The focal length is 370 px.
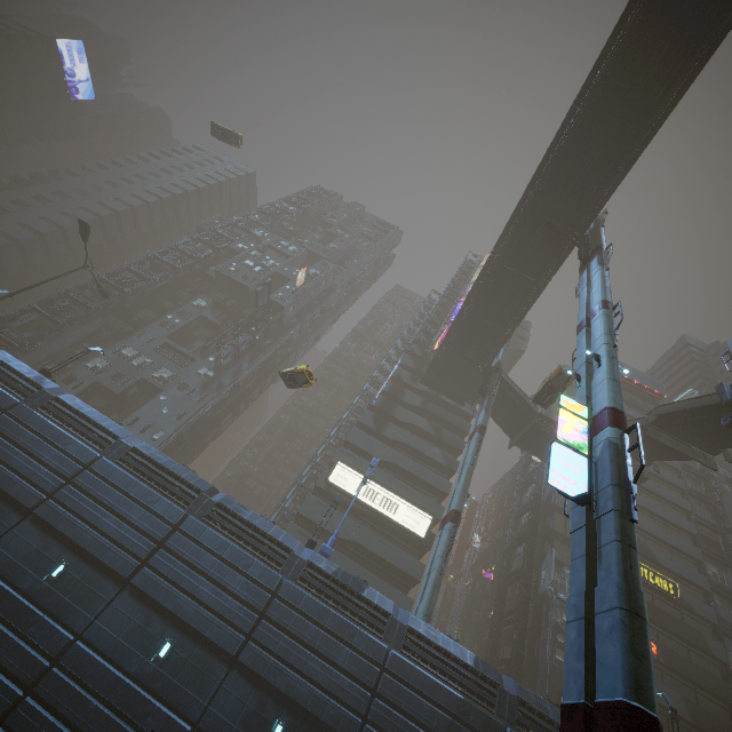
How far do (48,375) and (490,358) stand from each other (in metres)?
39.2

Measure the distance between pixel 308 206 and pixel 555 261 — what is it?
55.6m

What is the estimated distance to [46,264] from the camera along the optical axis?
54594 millimetres

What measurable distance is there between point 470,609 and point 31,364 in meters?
57.0

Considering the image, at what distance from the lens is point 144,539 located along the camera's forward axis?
1786 cm

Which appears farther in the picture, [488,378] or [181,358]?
[181,358]

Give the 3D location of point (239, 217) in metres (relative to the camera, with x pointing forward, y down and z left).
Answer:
(63.88, -25.85, 22.06)

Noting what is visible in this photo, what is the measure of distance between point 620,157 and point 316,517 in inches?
1440

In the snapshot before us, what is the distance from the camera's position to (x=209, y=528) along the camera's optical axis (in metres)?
18.9

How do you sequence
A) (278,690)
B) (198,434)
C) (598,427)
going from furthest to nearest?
(198,434)
(278,690)
(598,427)

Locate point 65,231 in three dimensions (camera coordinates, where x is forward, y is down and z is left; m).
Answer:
(54.84, -20.14, 44.99)

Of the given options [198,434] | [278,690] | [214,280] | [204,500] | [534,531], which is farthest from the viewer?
[214,280]

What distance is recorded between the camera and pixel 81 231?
32469mm

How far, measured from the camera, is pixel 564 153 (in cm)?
2727

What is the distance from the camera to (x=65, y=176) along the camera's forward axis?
63.6m

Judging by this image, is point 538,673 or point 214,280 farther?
point 214,280

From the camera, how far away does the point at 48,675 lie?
14039 millimetres

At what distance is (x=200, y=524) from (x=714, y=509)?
5795cm

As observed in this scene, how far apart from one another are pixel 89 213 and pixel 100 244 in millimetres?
4766

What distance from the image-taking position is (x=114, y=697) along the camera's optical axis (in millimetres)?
14094

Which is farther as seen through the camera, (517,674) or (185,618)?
(517,674)

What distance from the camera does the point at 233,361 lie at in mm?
45188

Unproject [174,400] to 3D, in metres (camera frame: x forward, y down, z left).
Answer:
(39.47, 3.76, 20.66)
